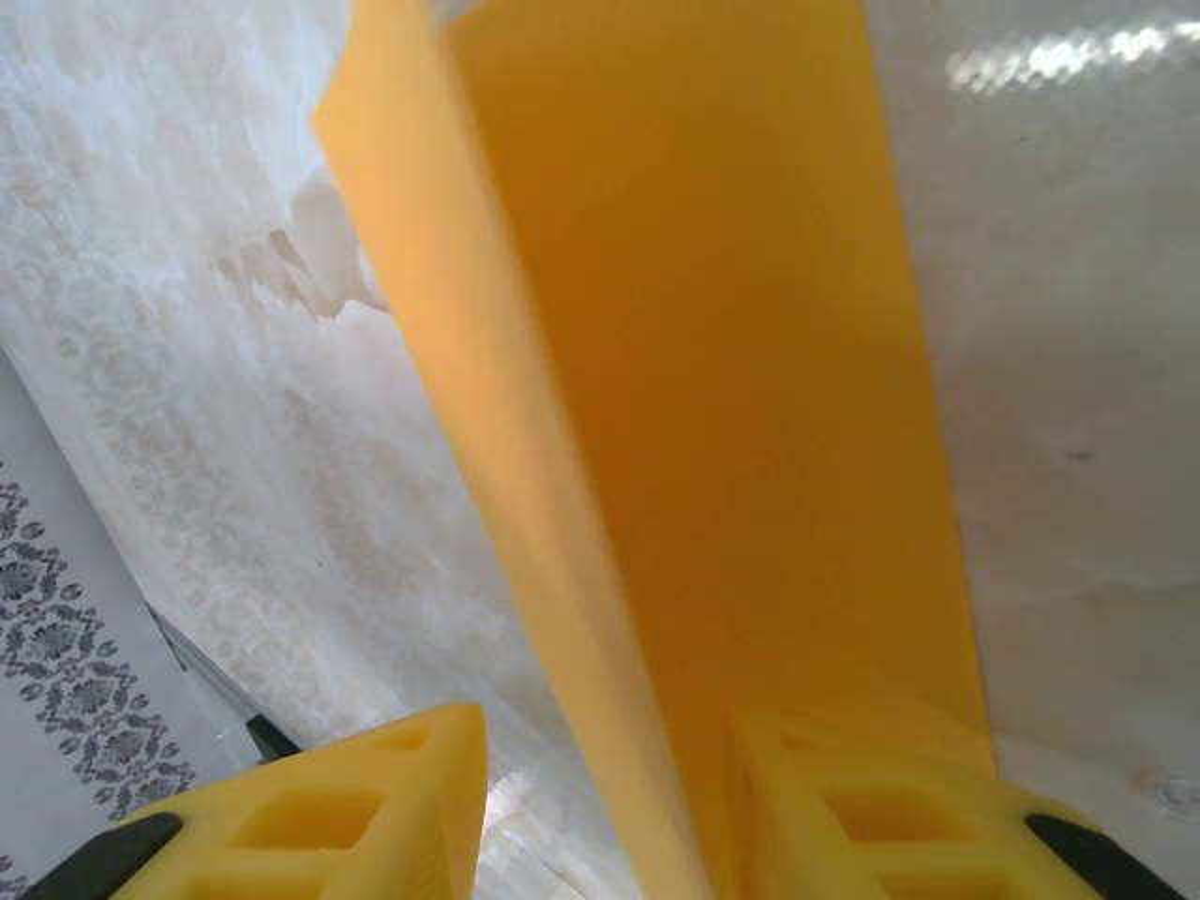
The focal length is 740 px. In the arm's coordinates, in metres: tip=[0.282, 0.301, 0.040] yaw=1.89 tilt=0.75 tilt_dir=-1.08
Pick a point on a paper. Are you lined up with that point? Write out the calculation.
Paper: at (711, 377)
Where the gripper would land if lowered vertically: (729, 619)
Offset right in the image: about -0.006 m
Offset up in the image: about 0.039 m
Image right, in the arm's axes = (cos(yaw), sin(yaw)) = (cos(1.89), sin(1.89)) = (-0.314, 0.949)
Image up, in the arm's axes = (-sin(yaw), cos(yaw)) = (-0.949, -0.314)
Move = offset right * image right + offset up * image up = -0.006 * (-0.314, 0.949) + 0.039 * (-0.949, -0.314) = (-0.035, -0.018) m
New position = tip + move = (0.282, 0.301) + (-0.035, -0.018) = (0.247, 0.283) m
Length of the move = sqrt((-0.035)^2 + (-0.018)^2) = 0.039 m
Lined up (within 0.02 m)? 0.039 >= 0.02, so no
